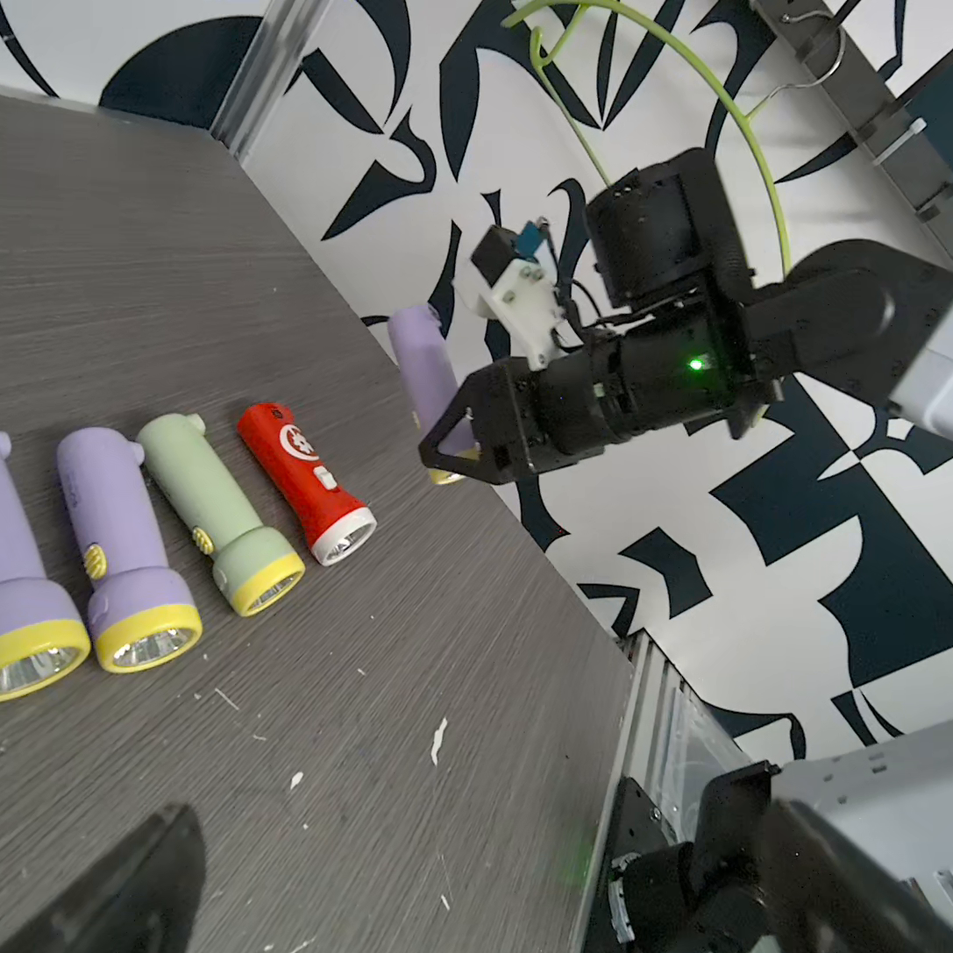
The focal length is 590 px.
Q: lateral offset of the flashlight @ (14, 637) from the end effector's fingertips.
0.181 m to the left

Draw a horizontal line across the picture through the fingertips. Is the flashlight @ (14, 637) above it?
yes

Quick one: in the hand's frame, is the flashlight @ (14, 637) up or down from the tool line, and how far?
0.060 m down

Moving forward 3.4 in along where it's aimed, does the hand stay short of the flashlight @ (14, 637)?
yes

